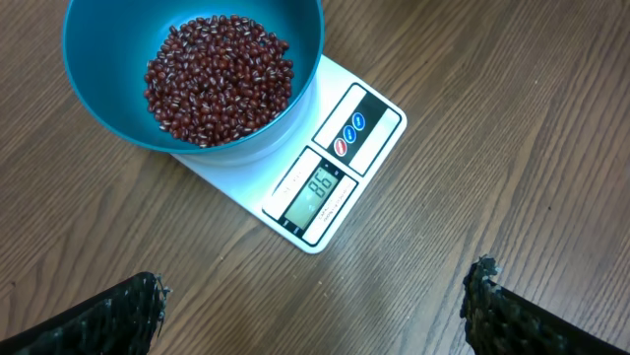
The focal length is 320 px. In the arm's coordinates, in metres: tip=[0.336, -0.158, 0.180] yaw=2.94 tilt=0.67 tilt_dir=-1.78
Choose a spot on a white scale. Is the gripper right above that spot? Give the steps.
White scale: at (296, 180)
Going straight down, the gripper lands at: (313, 262)
Gap right in the image ≈ -0.015 m
Gap up in the image ≈ 0.067 m
Image right, in the arm's axes = (cos(yaw), sin(yaw)) = (cos(2.94), sin(2.94)) = (-0.980, 0.200)
Image up, in the arm's axes = (-sin(yaw), cos(yaw)) = (-0.200, -0.980)
Move = gap right × image right + gap up × image up = -0.015 × (-0.980, 0.200) + 0.067 × (-0.200, -0.980) = (0.001, -0.069) m
Target = tip + move = (0.336, -0.158) + (0.001, -0.069) = (0.337, -0.227) m
Distance to move = √(0.001² + (-0.069)²) = 0.069 m
Lined up (within 0.02 m)? 0.069 ≥ 0.02, so no
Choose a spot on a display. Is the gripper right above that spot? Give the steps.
Display: at (320, 185)
Going straight down, the gripper lands at: (313, 262)
Gap right in the image ≈ 0.004 m
Gap up in the image ≈ 0.064 m
Image right, in the arm's axes = (cos(yaw), sin(yaw)) = (cos(2.94), sin(2.94)) = (-0.980, 0.200)
Image up, in the arm's axes = (-sin(yaw), cos(yaw)) = (-0.200, -0.980)
Move = gap right × image right + gap up × image up = 0.004 × (-0.980, 0.200) + 0.064 × (-0.200, -0.980) = (-0.017, -0.062) m
Target = tip + move = (0.336, -0.158) + (-0.017, -0.062) = (0.319, -0.220) m
Distance to move = √((-0.017)² + (-0.062)²) = 0.064 m
Lined up (within 0.02 m)? 0.064 ≥ 0.02, so no
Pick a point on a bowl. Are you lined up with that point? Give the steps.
Bowl: at (114, 29)
Going straight down, the gripper lands at: (313, 262)
Gap right in the image ≈ -0.148 m
Gap up in the image ≈ 0.167 m
Image right, in the arm's axes = (cos(yaw), sin(yaw)) = (cos(2.94), sin(2.94)) = (-0.980, 0.200)
Image up, in the arm's axes = (-sin(yaw), cos(yaw)) = (-0.200, -0.980)
Move = gap right × image right + gap up × image up = -0.148 × (-0.980, 0.200) + 0.167 × (-0.200, -0.980) = (0.112, -0.193) m
Target = tip + move = (0.336, -0.158) + (0.112, -0.193) = (0.448, -0.351) m
Distance to move = √(0.112² + (-0.193)²) = 0.223 m
Lined up (within 0.02 m)? 0.223 ≥ 0.02, so no
